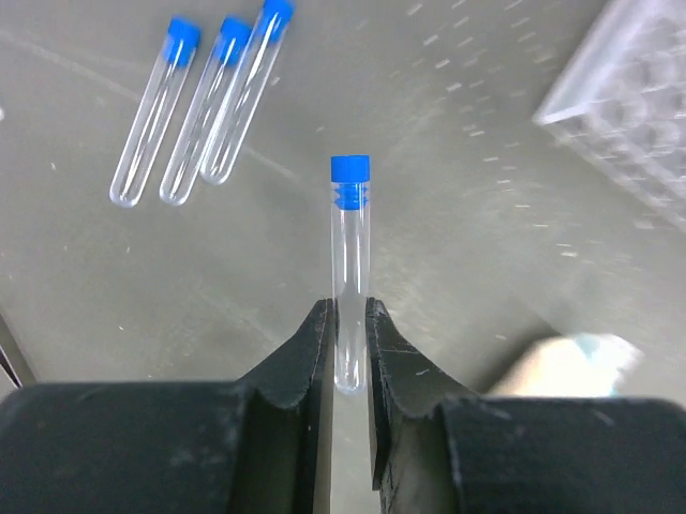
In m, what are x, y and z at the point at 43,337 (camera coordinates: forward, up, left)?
(0.201, -0.039, 0.148)

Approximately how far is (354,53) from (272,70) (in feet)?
0.125

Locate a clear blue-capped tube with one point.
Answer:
[351,258]

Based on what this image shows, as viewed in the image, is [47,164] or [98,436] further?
[47,164]

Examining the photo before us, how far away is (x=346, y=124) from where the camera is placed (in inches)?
7.72

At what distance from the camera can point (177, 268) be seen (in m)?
0.201

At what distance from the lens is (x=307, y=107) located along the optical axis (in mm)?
194

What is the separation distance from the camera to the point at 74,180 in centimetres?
19.1

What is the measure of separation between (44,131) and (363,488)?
0.778 feet

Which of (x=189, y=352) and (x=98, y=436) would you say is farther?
(x=189, y=352)

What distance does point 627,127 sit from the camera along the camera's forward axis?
8.08 inches

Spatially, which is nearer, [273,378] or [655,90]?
[273,378]

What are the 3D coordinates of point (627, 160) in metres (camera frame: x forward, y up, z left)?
(0.208, 0.049, -0.140)

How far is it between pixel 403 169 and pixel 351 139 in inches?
1.13

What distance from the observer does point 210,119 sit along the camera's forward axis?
191 millimetres

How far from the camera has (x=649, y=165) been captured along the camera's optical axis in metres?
0.209

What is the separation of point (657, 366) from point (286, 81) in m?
0.245

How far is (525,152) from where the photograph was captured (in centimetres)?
20.4
